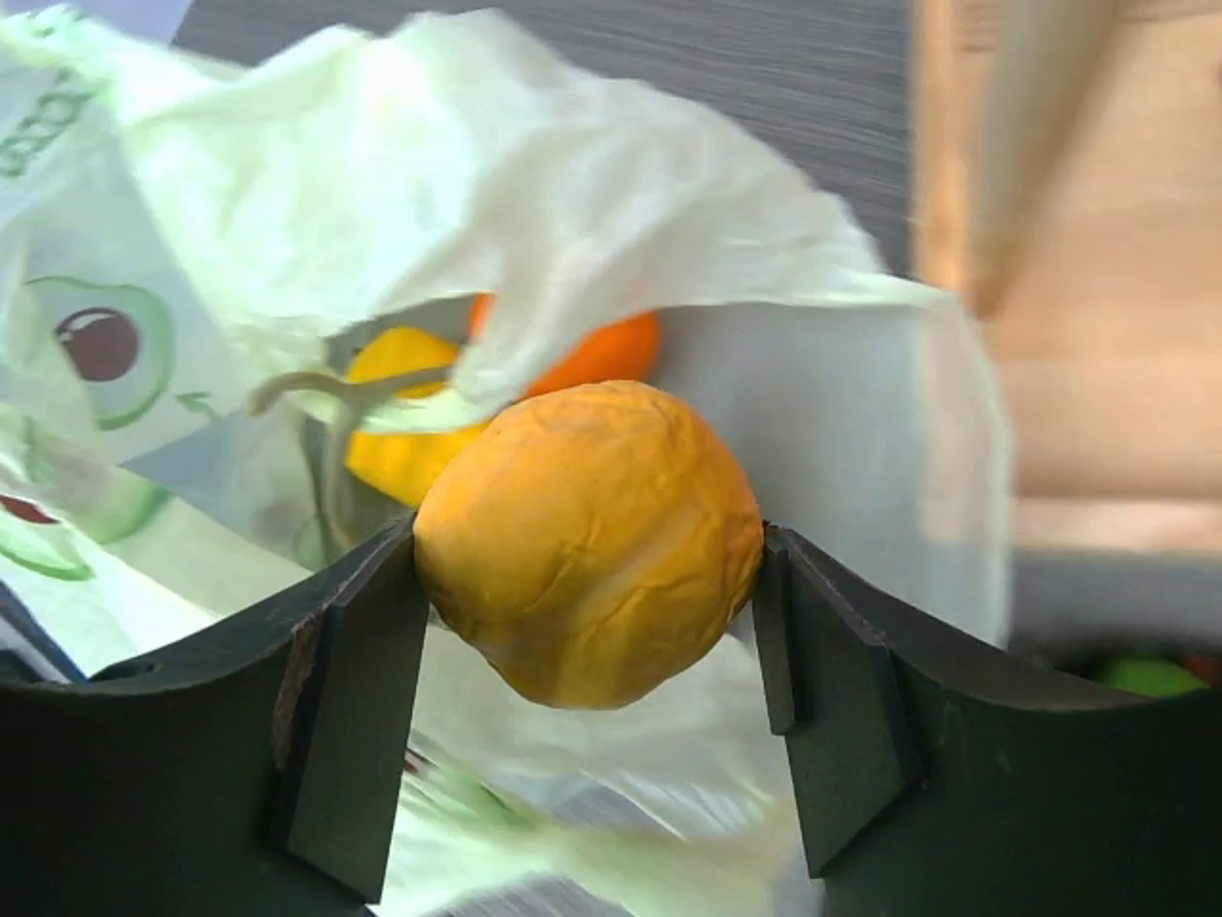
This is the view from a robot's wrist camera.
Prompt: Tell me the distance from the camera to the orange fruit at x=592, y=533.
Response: 4.7 inches

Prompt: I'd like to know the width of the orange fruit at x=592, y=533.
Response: 2.1 inches

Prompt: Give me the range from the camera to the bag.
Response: 6.8 inches

